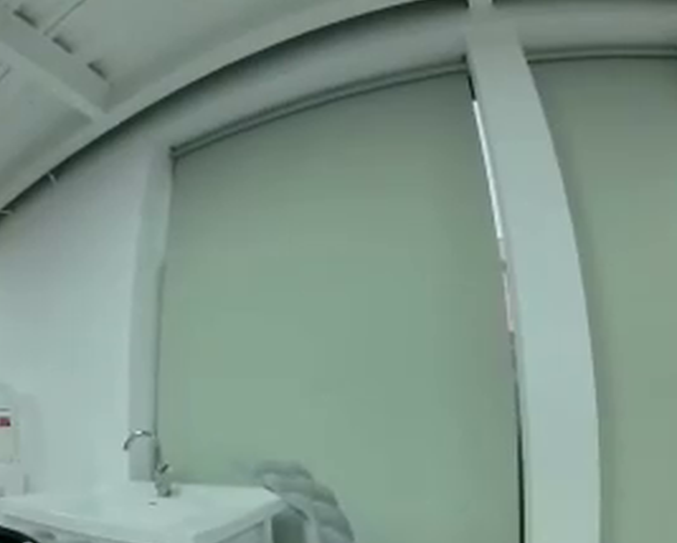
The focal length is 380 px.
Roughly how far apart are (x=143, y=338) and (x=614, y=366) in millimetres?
1944

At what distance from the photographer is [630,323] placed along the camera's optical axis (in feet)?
3.632

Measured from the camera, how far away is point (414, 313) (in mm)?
1380

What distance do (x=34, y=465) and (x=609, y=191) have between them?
10.102ft

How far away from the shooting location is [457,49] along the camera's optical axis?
1.659 m

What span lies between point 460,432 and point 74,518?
49.93 inches

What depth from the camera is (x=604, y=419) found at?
3.370 feet

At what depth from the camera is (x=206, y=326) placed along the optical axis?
66.05 inches

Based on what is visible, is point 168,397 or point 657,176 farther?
point 168,397

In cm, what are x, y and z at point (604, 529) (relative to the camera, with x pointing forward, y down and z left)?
(89.2, 77.7, -88.7)

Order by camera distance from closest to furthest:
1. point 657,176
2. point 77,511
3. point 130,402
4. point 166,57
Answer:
point 77,511
point 657,176
point 130,402
point 166,57

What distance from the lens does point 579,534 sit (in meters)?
0.806

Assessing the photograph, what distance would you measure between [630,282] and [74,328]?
2.499 meters

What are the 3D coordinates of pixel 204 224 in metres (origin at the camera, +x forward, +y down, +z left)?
(1.894, -0.247, 0.656)

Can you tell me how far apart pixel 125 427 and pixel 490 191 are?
181.3cm

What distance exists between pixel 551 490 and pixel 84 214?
2.611 meters

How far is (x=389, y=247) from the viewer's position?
4.941ft

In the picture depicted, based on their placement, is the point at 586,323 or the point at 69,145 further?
the point at 69,145

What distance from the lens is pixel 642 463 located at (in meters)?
0.930

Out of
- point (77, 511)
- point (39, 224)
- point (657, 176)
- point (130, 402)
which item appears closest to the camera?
point (77, 511)

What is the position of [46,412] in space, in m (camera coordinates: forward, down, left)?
(1.723, 0.670, 1.625)

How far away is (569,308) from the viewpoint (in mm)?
1069

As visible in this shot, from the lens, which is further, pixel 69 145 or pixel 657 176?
pixel 69 145
